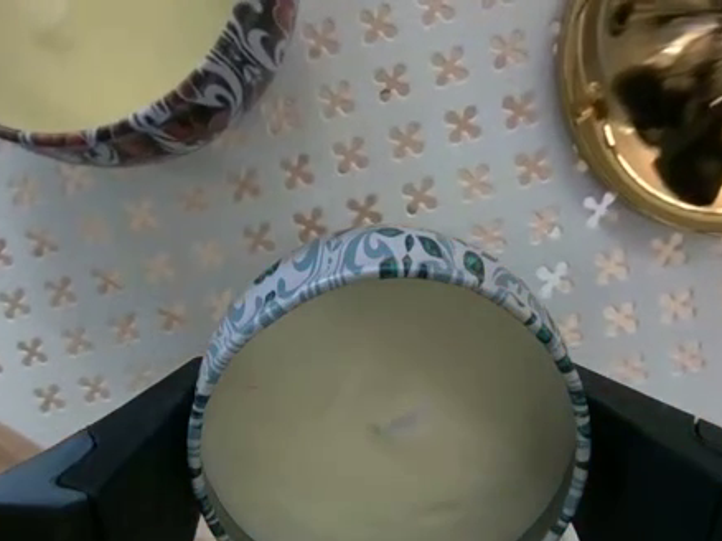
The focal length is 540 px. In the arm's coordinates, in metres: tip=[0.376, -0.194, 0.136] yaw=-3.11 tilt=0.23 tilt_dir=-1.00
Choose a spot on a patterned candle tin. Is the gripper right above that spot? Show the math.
Patterned candle tin: pixel (391, 406)
Where the gripper would land: (386, 389)
Error right in the picture: about 0.001 m
Error up in the picture: about 0.006 m (as if seen from straight overhead; perspective puts the point's pixel below the landing spot)
Picture right, in the arm's axes = (cos(yaw), sin(yaw)) = (cos(-3.11), sin(-3.11)) = (-1.000, -0.032)
Picture up, in the arm's axes = (-sin(yaw), cos(yaw)) = (0.032, -1.000)
Move = error right * picture right + error up * picture up = 0.001 * (-1.000, -0.032) + 0.006 * (0.032, -1.000) = (-0.001, -0.006) m
New position = tip + move = (0.376, -0.194) + (-0.001, -0.006) = (0.375, -0.200) m
Length of the move = sqrt((-0.001)^2 + (-0.006)^2) = 0.006 m
Lined up (within 0.02 m)? 0.006 < 0.02, so yes
